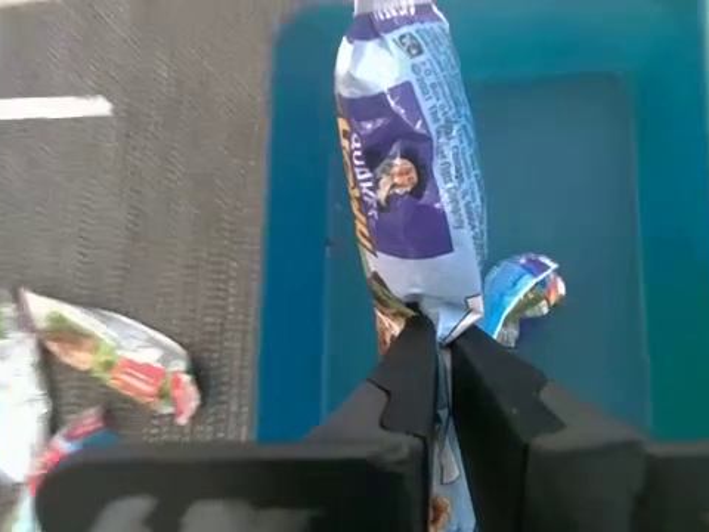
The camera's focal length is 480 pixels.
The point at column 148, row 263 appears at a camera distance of 31.2 centimetres.
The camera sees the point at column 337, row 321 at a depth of 27.2 centimetres.
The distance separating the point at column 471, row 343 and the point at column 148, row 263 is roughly 27.0 centimetres.
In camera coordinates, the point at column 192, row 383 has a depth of 26.7 centimetres.
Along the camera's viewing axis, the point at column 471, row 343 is 8.8 centimetres out.
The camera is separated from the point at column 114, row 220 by 32.3 centimetres.
